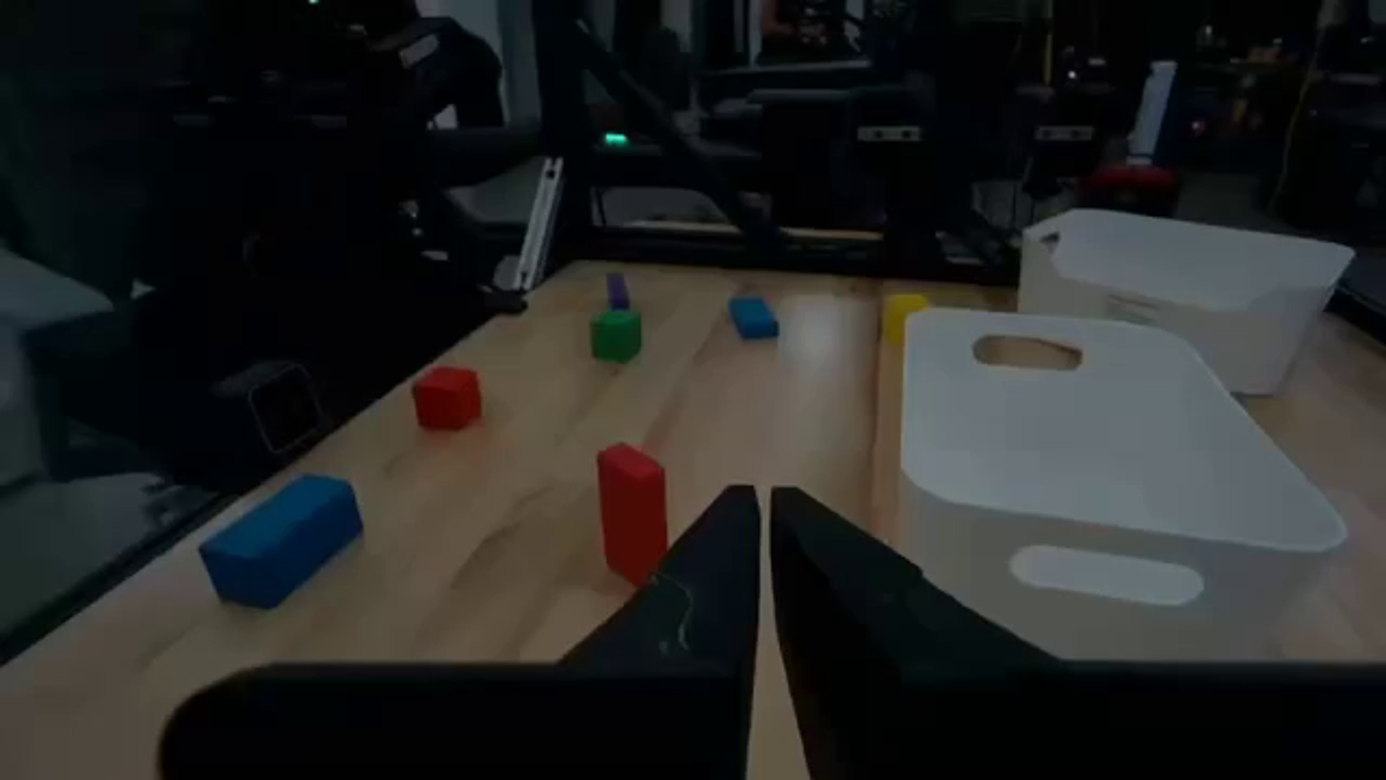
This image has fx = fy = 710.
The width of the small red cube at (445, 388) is 0.039 m.
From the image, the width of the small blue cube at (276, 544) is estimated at 0.038 m.
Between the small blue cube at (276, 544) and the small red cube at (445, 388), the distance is 0.153 m.
